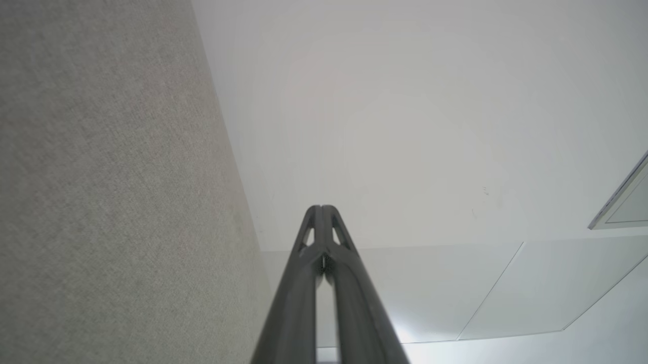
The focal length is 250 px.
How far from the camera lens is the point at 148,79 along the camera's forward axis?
207mm

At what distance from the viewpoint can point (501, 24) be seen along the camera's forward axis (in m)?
0.40

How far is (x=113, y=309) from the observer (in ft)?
0.54

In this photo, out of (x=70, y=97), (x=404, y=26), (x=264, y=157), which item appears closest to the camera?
(x=70, y=97)

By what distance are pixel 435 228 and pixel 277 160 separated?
1.575 feet

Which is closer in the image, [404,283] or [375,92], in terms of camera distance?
[375,92]

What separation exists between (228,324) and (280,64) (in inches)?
17.59

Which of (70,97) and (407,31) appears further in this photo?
(407,31)

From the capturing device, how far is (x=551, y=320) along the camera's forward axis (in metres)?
1.04

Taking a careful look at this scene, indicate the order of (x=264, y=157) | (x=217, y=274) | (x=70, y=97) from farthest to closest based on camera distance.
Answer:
(x=264, y=157)
(x=217, y=274)
(x=70, y=97)

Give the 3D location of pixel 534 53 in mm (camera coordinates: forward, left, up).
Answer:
(426, -385, 214)

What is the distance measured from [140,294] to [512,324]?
1.43m

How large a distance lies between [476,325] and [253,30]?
137.0cm

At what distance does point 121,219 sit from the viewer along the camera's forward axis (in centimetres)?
17.7

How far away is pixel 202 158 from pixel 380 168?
418mm

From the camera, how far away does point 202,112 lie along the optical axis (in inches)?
11.54

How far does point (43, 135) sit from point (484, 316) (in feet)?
4.46

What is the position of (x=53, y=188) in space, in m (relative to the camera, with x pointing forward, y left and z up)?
(0.132, 0.149, -0.009)

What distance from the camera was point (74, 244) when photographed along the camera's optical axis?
143 millimetres

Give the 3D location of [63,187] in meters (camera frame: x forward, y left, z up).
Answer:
(0.137, 0.148, -0.008)

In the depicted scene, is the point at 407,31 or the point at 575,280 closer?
the point at 407,31

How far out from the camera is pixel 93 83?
158 mm

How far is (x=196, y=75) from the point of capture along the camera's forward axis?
0.28 m
